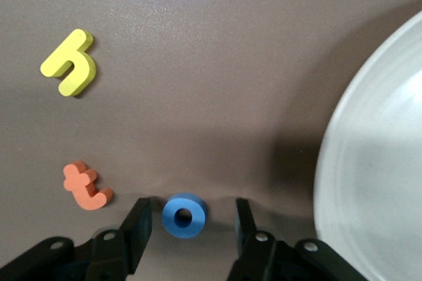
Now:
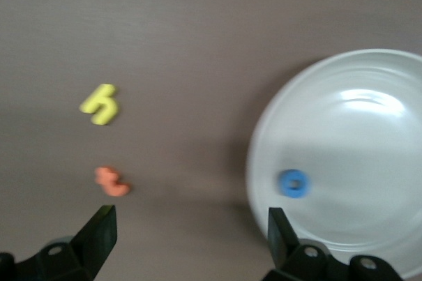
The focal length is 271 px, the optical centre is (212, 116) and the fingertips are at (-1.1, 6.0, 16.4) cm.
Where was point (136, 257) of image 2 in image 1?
out of view
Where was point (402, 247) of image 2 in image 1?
out of view
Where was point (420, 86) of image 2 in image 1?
out of view
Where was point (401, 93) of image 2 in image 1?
out of view
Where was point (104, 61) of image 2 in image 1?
out of view
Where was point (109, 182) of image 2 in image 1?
[81, 187]
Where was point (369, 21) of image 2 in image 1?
out of view
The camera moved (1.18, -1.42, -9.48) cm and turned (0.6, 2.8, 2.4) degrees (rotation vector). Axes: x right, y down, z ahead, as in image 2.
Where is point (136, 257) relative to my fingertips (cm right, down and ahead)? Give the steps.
Match in image 1: out of view, so can't triangulate
Estimated depth ~ 25.9 cm
Right of the camera ~ -7.4 cm
Down from the camera ~ 13.7 cm
Offset = (right, down, depth) - fingertips = (-7.4, 13.7, 25.9) - (-1.1, 6.0, 16.4) = (-6.3, 7.7, 9.5) cm
Between the fingers? no
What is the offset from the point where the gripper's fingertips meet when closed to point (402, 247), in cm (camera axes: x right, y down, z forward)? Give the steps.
Match in image 1: out of view, so can't triangulate
Estimated depth ~ 24.0 cm
Right of the camera ~ 17.1 cm
Down from the camera ~ 11.8 cm
Offset = (right, down, depth) - fingertips = (17.1, 11.8, 24.0) - (-1.1, 6.0, 16.4) = (18.2, 5.8, 7.6) cm
Between the fingers? no
